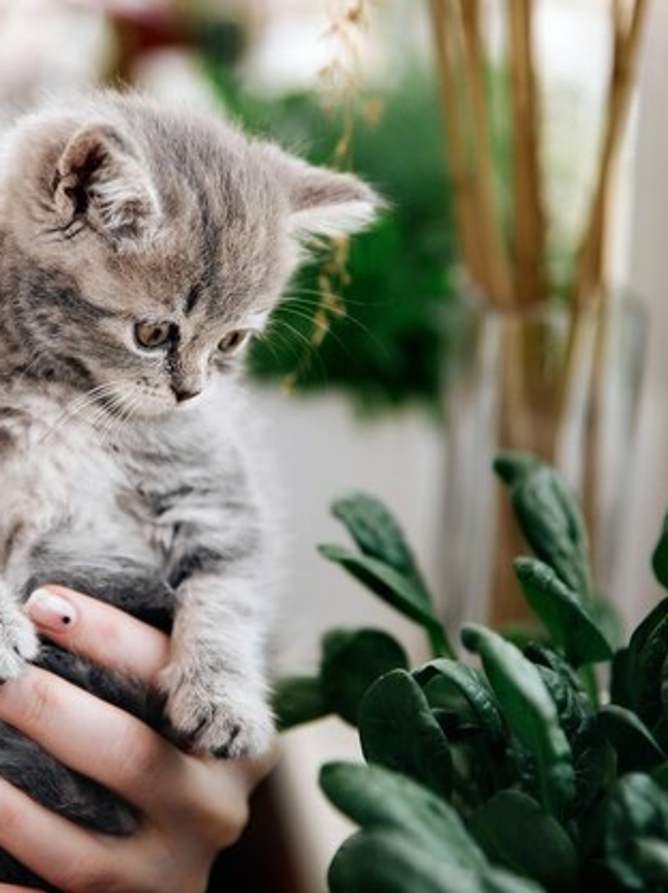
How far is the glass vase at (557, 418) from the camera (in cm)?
63.9
